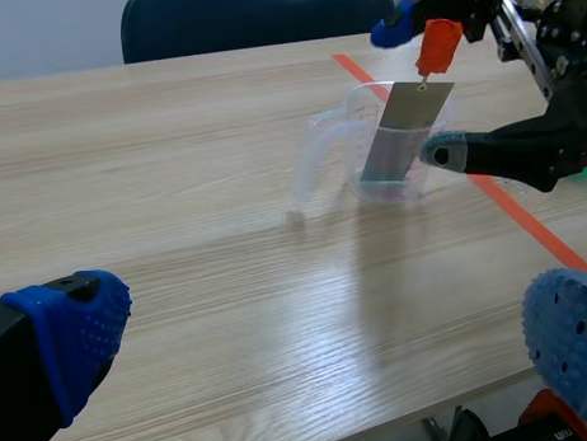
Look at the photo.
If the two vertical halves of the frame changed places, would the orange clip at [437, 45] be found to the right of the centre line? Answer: no
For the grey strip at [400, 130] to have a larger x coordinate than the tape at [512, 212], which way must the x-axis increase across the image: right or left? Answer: left
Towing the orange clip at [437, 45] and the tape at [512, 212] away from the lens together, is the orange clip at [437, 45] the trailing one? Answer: yes
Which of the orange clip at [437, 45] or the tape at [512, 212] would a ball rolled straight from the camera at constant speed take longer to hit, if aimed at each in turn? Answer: the tape
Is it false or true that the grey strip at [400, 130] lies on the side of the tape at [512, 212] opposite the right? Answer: true
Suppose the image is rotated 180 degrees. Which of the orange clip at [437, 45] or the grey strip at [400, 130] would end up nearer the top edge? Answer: the grey strip
